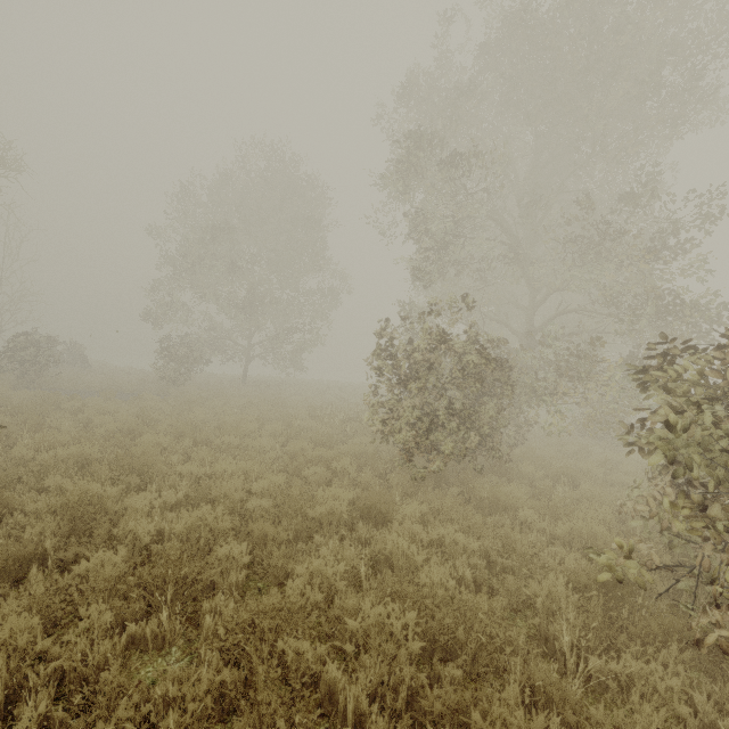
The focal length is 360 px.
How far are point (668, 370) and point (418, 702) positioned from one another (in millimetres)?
4412

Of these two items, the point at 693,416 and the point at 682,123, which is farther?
the point at 682,123

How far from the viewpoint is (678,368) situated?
4.30 meters

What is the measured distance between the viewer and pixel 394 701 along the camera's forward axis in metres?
2.91

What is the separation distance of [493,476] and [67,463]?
898cm

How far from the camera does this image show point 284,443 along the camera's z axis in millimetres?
10805

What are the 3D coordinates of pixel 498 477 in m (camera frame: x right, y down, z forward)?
(3.28, 2.78, 8.95)

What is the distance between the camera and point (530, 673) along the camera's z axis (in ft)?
10.4

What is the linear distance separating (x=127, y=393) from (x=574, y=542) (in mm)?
20913

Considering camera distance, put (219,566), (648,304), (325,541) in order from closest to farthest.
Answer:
(219,566) < (325,541) < (648,304)

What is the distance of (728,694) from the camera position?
10.00 feet

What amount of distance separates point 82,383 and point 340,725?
2292 cm

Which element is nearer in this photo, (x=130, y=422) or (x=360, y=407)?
(x=130, y=422)

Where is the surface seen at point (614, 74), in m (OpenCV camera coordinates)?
(7.75, -8.98, 11.30)

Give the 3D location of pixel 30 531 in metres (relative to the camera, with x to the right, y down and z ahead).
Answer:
(-3.96, 1.98, 4.32)

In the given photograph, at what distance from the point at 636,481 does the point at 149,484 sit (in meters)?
8.57

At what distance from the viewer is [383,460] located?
855 centimetres

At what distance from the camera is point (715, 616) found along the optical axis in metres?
3.32

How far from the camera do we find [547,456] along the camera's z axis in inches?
457

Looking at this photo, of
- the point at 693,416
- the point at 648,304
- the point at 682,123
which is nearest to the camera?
the point at 693,416

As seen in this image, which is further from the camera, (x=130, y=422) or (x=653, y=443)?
(x=130, y=422)

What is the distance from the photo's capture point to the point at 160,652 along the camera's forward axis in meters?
3.34
